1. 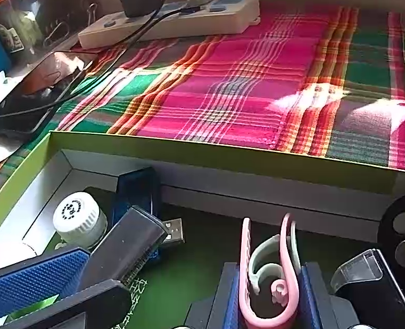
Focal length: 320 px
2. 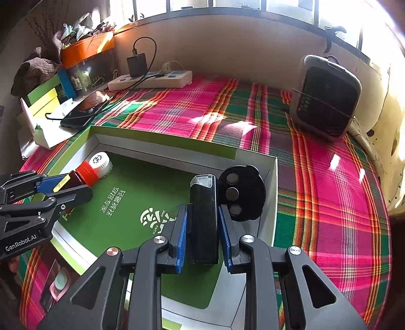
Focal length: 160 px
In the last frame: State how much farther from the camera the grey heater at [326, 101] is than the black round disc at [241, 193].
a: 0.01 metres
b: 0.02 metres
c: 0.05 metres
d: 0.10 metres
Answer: c: 0.05 metres
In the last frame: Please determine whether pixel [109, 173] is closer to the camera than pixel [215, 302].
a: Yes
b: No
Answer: b: No
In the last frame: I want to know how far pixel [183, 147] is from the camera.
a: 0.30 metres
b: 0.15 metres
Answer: b: 0.15 metres
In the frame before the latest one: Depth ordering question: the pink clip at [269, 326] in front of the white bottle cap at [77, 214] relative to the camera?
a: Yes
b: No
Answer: a: Yes
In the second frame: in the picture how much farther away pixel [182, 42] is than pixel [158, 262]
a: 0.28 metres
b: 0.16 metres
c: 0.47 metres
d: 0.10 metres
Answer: a: 0.28 metres
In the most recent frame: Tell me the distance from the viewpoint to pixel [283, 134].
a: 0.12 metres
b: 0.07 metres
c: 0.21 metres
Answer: c: 0.21 metres
